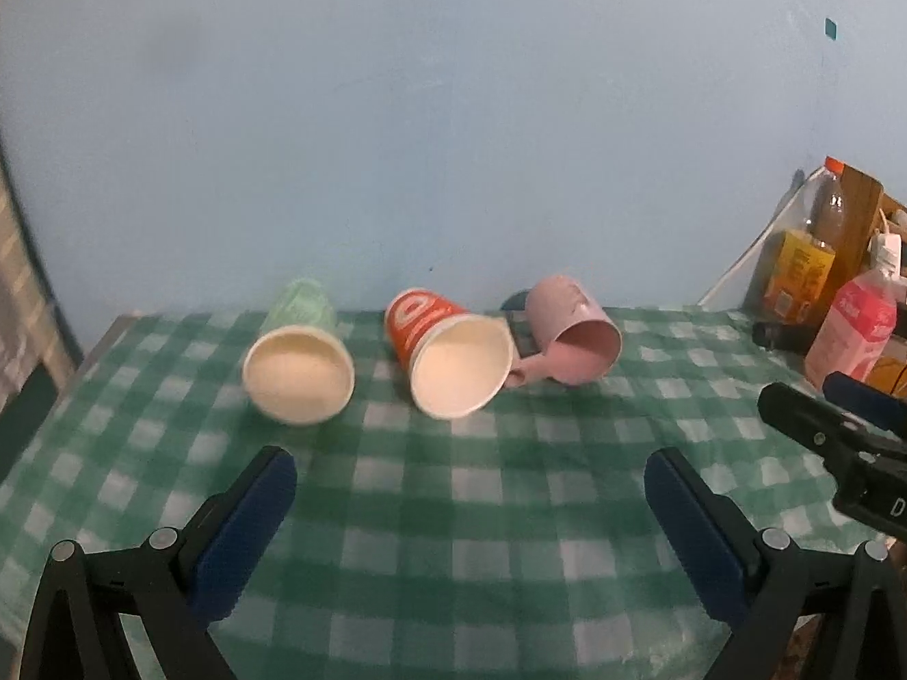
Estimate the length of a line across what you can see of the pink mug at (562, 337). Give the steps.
Actual size ≈ 8.9 cm
Edges: (531, 330), (620, 352)
Apparent size = sqrt((620 - 531)^2 + (352 - 330)^2) = 92 px
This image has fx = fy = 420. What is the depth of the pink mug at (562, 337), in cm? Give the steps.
Distance from the camera = focal length * actual size / apparent size = 420 * 8.9 / 92 = 40.6 cm
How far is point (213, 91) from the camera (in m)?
0.310
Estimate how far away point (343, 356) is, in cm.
30.6
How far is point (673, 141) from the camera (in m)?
0.406
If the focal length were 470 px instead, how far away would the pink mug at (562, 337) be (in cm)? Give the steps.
Distance from the camera = focal length * actual size / apparent size = 470 * 8.9 / 92 = 45.5 cm
